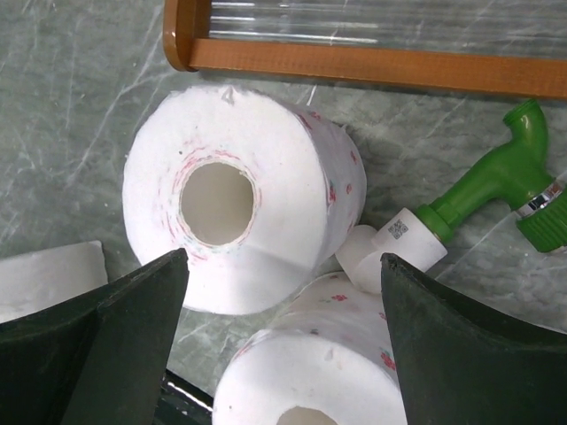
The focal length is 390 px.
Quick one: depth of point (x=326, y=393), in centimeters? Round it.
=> 17 centimeters.
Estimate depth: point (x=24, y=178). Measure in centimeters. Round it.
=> Depth: 38 centimeters.
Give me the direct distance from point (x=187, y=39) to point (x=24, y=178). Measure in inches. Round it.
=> Around 9 inches, point to point.
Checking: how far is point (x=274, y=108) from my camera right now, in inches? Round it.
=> Its depth is about 6 inches.
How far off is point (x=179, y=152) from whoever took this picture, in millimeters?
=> The camera is 185 millimeters from point (x=179, y=152).
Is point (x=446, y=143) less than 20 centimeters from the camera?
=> No.
